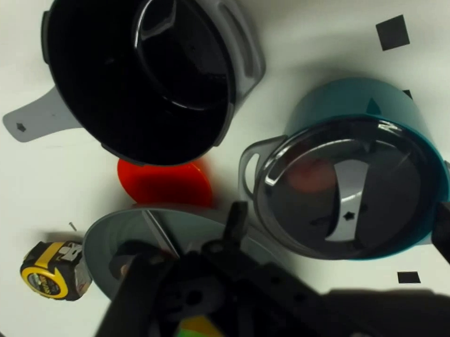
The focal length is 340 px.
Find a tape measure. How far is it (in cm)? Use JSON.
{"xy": [56, 271], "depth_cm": 39.2}
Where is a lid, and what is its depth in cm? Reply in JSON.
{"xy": [306, 220], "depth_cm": 22.6}
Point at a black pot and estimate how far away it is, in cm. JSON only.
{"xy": [93, 94], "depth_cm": 22.6}
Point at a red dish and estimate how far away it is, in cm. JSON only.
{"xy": [168, 182], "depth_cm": 33.0}
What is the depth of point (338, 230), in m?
0.22
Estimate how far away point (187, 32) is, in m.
0.25
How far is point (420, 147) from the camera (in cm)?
18.6
